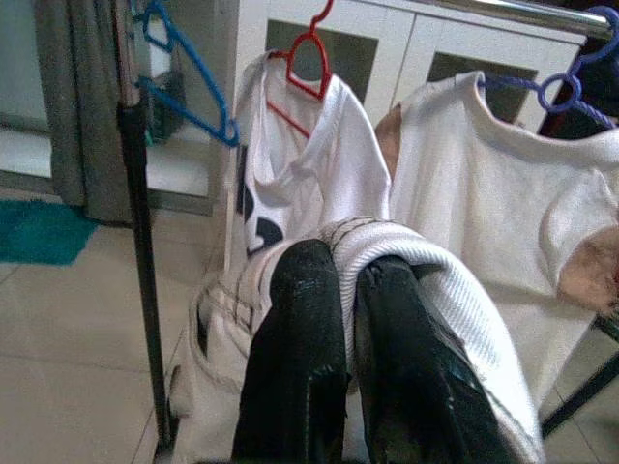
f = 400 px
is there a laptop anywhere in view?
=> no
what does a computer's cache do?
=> It keeps frequently used data close at hand so it can be accessed faster.
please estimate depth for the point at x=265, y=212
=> roughly 480 mm
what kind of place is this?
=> indoor room with a clothes rack on a tiled floor
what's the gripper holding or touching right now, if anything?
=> thick white ribbed fabric
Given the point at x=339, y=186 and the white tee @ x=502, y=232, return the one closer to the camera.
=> the point at x=339, y=186
